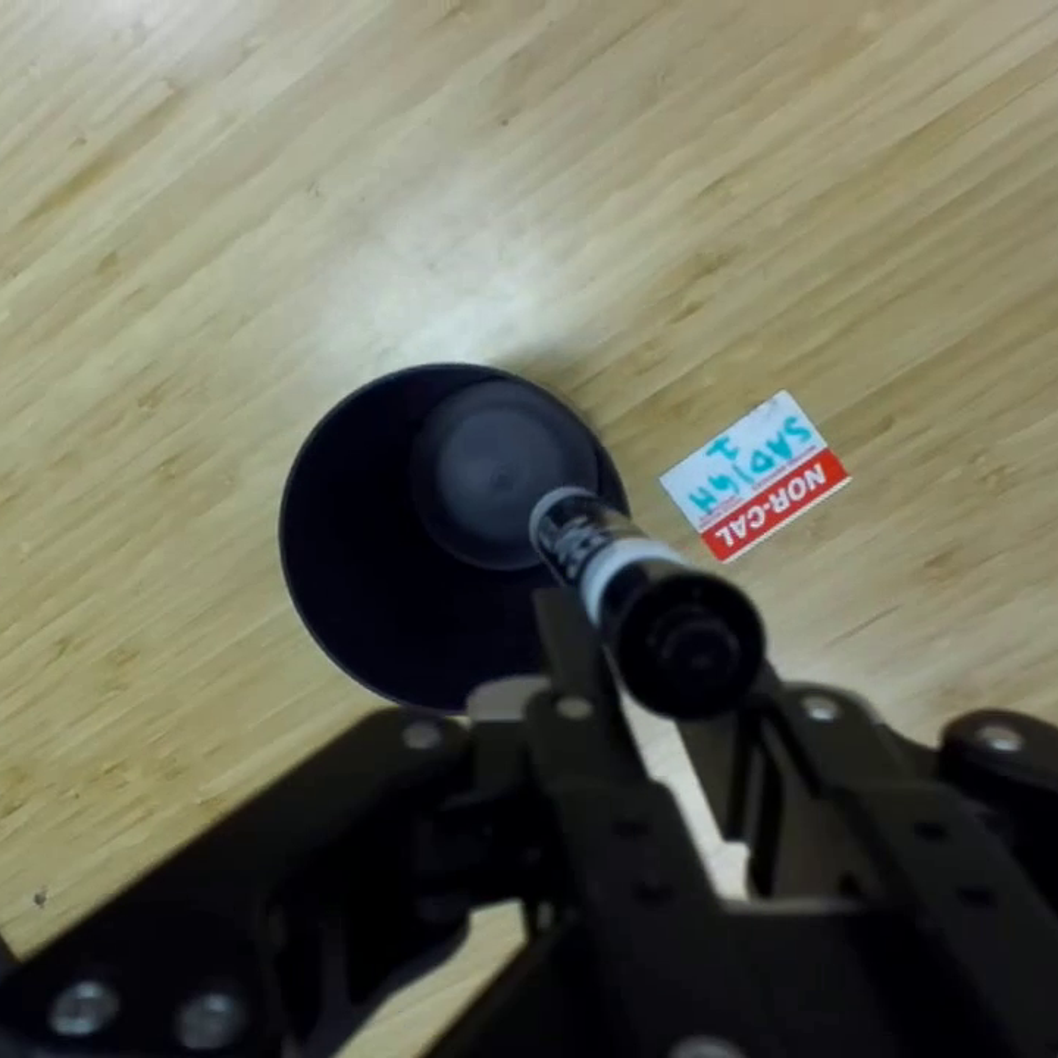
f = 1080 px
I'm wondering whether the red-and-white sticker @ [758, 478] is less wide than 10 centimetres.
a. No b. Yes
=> b. Yes
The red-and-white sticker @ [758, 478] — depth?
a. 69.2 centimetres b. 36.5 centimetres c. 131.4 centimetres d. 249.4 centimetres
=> b. 36.5 centimetres
